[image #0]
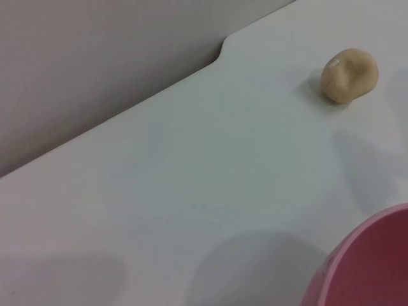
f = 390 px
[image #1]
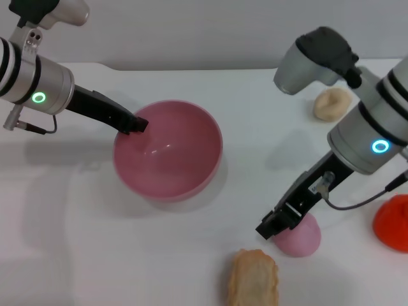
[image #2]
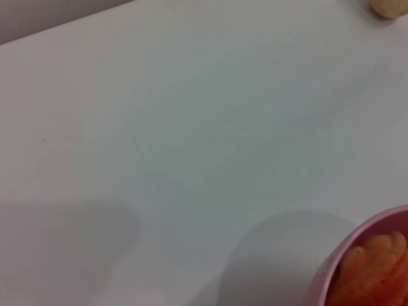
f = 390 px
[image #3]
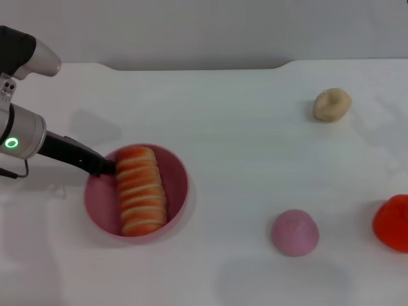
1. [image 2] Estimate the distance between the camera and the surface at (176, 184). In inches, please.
Approximately 10.3 in.
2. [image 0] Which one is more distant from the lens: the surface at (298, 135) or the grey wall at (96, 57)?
The surface at (298, 135) is farther.
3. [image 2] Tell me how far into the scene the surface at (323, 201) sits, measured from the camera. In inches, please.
I'd say 11.1 in.
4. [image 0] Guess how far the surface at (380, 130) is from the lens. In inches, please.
The surface at (380, 130) sits about 17.1 in away.
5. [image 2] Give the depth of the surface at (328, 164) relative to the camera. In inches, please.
About 11.9 in.
